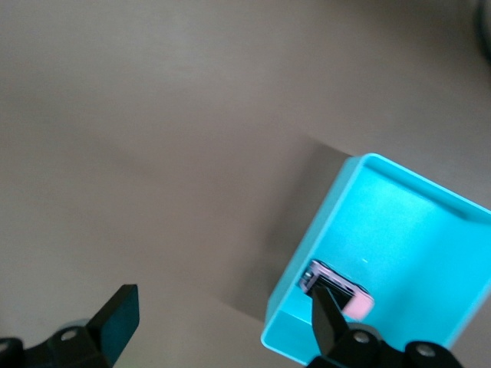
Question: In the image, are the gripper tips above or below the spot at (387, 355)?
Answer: The gripper tips appear above the spot at (387, 355) in the image.

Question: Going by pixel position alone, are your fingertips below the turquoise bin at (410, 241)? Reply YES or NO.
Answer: YES.

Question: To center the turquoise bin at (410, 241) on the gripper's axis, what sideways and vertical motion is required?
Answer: It's 28.9 centimeters to the right and 7.3 centimeters down in the gripper's frame.

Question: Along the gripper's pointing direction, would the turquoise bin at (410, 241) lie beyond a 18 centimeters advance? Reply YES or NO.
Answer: YES.

